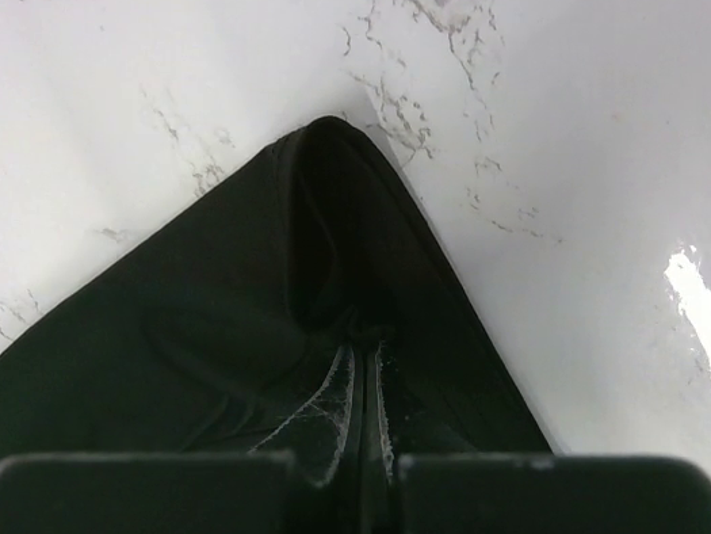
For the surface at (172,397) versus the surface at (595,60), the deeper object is the surface at (172,397).
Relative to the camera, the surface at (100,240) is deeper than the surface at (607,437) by 7 centimetres.
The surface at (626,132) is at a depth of 12 centimetres.
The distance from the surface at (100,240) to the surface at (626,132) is 18 centimetres.
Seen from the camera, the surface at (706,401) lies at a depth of 12 centimetres.
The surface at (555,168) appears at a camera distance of 13 centimetres.
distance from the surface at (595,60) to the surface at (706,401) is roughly 9 centimetres
